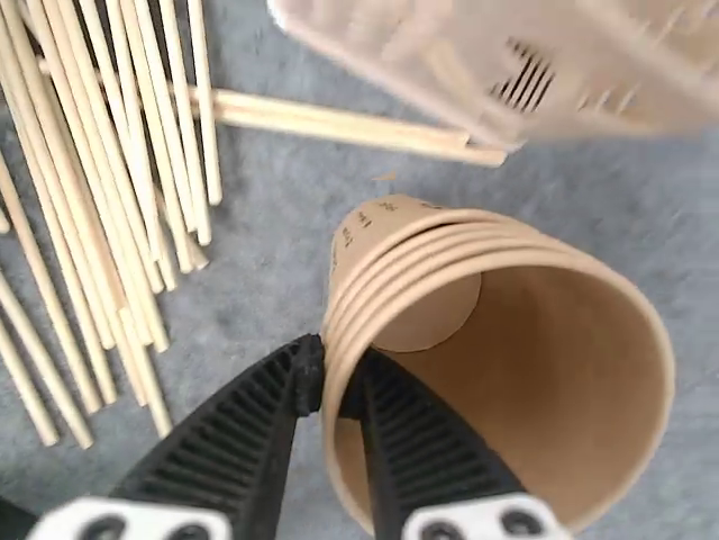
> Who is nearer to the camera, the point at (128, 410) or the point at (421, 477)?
The point at (421, 477) sits closer.
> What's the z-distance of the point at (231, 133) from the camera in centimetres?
I'd estimate 24.0 centimeters.
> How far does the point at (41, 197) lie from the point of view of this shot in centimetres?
Looks like 23.0 centimeters.
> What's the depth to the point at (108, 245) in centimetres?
The depth is 24.1 centimeters.
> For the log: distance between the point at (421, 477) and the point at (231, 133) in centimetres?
About 19.7 centimeters.
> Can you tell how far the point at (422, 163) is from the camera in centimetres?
The depth is 25.5 centimeters.
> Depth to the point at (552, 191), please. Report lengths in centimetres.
The camera is 26.7 centimeters from the point at (552, 191).
